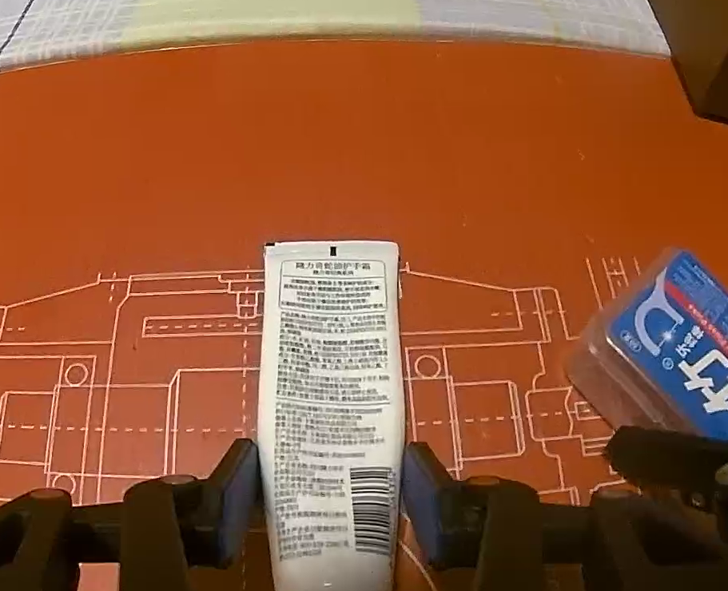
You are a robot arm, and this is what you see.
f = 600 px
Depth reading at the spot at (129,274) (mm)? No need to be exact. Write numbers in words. one hundred ninety-seven millimetres
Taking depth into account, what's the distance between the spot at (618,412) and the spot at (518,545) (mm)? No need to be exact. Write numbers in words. one hundred seven millimetres
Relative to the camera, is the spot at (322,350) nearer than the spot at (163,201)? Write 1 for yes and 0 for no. 1
